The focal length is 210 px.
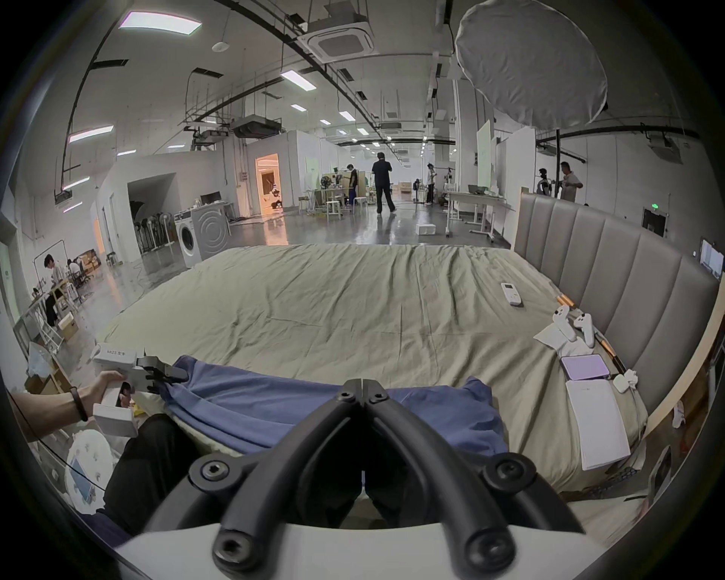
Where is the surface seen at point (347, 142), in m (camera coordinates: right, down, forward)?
(-0.513, -5.102, 6.299)

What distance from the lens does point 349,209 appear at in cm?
599.1

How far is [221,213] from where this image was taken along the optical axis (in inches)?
95.35

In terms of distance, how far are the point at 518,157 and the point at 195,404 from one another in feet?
12.32

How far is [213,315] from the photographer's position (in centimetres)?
59.2

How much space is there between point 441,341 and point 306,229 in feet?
13.98

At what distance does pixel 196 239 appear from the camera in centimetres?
212.3

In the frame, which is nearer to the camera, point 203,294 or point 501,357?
point 501,357

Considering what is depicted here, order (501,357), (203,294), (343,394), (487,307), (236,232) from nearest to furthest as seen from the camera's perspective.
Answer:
1. (343,394)
2. (501,357)
3. (487,307)
4. (203,294)
5. (236,232)

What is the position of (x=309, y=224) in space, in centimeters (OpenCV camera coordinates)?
(-123.3, -152.9, 471.4)

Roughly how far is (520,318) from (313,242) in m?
3.20

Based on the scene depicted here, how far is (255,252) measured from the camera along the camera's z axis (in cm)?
121.6

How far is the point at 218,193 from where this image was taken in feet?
18.95

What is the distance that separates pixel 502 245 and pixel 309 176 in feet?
20.68

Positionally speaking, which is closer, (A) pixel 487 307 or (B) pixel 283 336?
(B) pixel 283 336

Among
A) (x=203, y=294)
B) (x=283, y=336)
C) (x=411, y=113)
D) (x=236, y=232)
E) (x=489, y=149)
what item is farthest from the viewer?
(x=411, y=113)

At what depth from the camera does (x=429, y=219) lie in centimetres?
455.1

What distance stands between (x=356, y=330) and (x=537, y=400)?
0.43 m

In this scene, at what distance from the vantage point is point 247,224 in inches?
218.75

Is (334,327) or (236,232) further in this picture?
(236,232)

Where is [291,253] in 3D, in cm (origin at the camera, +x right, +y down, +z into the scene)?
(-39.5, -20.3, 113.3)

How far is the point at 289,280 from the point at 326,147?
25.274 ft

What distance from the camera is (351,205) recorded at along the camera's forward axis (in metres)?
6.10
